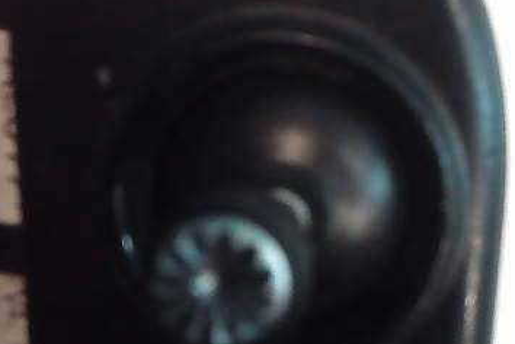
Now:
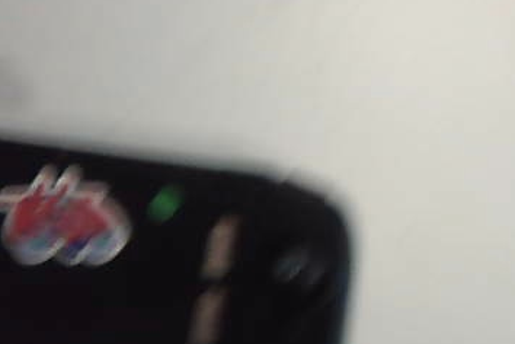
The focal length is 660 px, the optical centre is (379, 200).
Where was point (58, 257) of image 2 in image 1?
out of view
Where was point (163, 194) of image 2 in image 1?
out of view
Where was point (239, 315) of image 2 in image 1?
out of view
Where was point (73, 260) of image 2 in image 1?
out of view
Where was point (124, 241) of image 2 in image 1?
out of view
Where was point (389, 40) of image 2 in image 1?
out of view
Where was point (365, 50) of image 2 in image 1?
out of view
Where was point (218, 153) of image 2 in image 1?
out of view
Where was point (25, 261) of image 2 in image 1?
out of view
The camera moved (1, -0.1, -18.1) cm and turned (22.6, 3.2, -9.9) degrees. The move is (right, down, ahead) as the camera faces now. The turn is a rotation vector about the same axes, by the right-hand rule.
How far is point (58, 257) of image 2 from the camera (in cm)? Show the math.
Same point in image 1: out of view, so can't triangulate
Depth by eye ≈ 24.4 cm
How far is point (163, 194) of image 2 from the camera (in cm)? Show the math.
Same point in image 1: out of view, so can't triangulate
Depth by eye ≈ 24.7 cm
